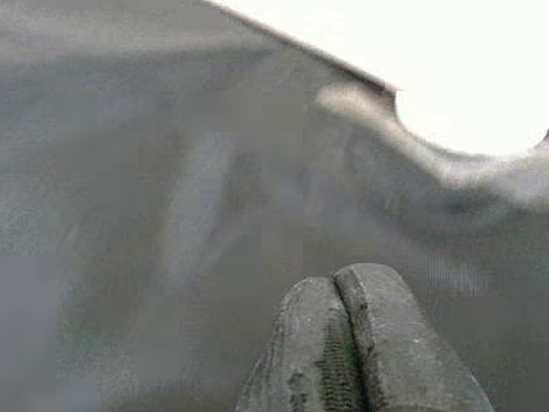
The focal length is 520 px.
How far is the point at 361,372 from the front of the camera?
65 millimetres

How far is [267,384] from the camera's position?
0.217 feet

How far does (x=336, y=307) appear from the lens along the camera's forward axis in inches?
3.07

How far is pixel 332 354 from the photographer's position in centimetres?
6.5

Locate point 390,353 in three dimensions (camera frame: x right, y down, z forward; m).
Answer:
(0.015, 0.019, 0.066)

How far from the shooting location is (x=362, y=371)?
0.065 m

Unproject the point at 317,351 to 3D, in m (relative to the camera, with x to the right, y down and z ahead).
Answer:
(0.006, 0.019, 0.066)

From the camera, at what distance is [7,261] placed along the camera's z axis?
168 mm

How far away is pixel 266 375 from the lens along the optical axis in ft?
0.224

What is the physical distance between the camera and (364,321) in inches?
2.86

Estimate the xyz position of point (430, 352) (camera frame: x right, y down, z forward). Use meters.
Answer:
(0.022, 0.020, 0.069)

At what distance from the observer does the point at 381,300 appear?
79 millimetres
